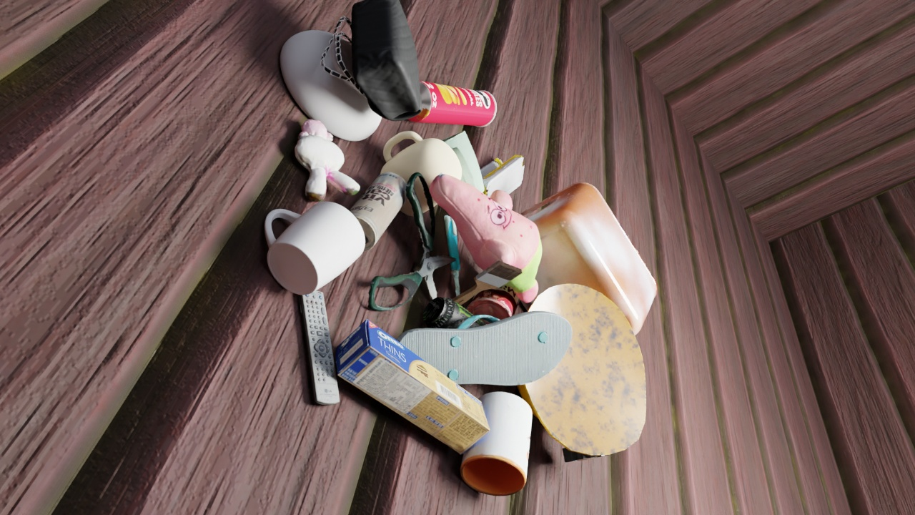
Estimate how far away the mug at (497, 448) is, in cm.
84.9
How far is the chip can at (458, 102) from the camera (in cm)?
117.7
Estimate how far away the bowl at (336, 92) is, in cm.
95.3
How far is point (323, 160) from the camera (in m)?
0.84
